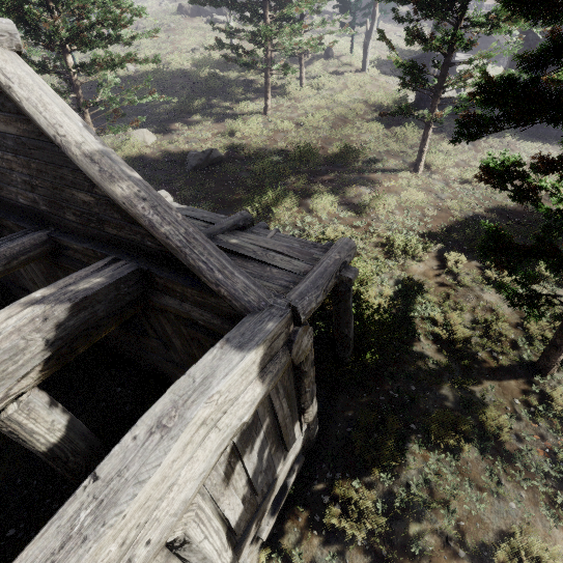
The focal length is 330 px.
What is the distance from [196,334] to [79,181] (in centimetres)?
273

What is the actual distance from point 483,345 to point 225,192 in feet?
35.5

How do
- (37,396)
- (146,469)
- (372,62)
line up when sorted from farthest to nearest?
(372,62)
(37,396)
(146,469)

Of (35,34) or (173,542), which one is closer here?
(173,542)

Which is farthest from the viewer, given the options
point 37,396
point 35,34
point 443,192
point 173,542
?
point 443,192

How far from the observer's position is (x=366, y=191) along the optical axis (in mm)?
13804

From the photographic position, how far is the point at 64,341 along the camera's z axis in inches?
165

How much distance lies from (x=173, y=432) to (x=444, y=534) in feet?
17.5

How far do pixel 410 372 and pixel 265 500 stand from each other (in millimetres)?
4320

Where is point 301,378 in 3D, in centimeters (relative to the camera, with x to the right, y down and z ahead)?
(31, 144, 503)

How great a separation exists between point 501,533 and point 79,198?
853cm

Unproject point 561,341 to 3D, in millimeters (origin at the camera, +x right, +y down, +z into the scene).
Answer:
(6173, 1306, 7015)

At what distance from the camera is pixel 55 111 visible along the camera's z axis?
4316 mm

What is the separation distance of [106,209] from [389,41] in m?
13.7

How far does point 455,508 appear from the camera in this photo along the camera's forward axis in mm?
5743

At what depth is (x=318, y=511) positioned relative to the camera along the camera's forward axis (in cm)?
612

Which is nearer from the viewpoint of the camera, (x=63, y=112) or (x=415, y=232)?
(x=63, y=112)

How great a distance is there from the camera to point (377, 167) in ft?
50.0

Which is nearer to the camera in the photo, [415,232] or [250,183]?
[415,232]

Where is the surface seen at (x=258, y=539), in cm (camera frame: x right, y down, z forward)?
(-33, 398, 540)

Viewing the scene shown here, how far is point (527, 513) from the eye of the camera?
225 inches

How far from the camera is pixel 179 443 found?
2855 mm

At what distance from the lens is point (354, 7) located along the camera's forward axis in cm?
2544
